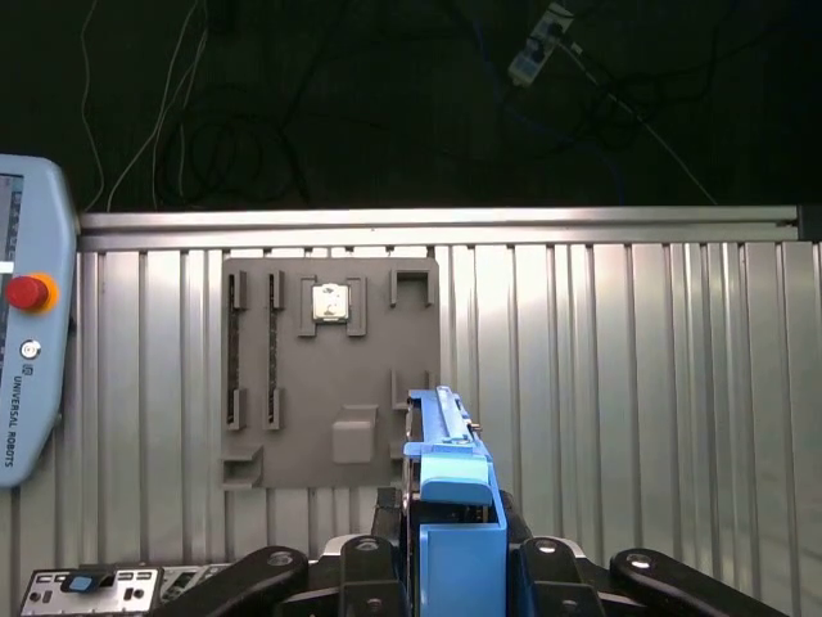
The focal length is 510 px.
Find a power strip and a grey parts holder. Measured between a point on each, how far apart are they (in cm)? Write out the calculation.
Power strip: pixel (541, 44), depth ≈ 138.3 cm
Grey parts holder: pixel (329, 339), depth ≈ 48.2 cm
Gap across the image ≈ 88.2 cm
Depth gap = 138.3 − 48.2 = 90.1 cm
Total distance = √(gap across the image² + depth gap²) = √(88.2² + 90.1²) = 126.1 cm
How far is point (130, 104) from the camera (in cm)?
134.2
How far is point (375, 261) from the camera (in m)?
0.49
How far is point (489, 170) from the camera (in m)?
1.37
